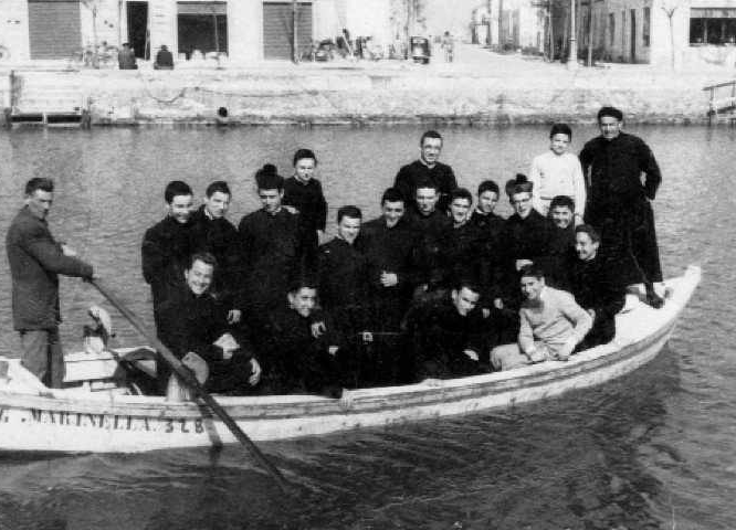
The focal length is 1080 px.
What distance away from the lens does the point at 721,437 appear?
9365 mm

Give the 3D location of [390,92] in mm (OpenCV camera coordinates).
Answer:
(773, -5908, 36879)

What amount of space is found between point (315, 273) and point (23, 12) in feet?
129

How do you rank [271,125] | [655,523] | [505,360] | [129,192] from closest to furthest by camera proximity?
[655,523]
[505,360]
[129,192]
[271,125]

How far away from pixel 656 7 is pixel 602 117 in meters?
38.2

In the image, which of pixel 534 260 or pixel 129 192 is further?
pixel 129 192

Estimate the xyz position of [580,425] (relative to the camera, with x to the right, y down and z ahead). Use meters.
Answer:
(1.90, 1.44, 9.70)

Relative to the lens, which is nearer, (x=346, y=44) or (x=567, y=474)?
(x=567, y=474)

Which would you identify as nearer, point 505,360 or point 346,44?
point 505,360

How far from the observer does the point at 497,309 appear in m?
9.64

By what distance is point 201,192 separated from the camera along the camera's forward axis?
74.3 feet

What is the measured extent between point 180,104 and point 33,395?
28825mm

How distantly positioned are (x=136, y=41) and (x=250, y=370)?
40.4m

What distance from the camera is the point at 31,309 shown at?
8.20 meters

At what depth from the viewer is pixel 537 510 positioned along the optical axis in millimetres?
8023

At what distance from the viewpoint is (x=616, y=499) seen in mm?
8227

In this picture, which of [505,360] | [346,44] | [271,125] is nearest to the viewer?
[505,360]

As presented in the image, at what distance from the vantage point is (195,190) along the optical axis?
22.9 m

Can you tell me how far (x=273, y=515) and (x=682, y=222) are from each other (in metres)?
13.4

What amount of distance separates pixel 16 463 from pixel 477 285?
4.11 meters

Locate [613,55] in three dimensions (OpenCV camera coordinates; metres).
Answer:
(12.26, -10.44, 54.04)

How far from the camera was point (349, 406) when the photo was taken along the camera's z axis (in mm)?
8892

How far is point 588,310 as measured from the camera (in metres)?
9.79
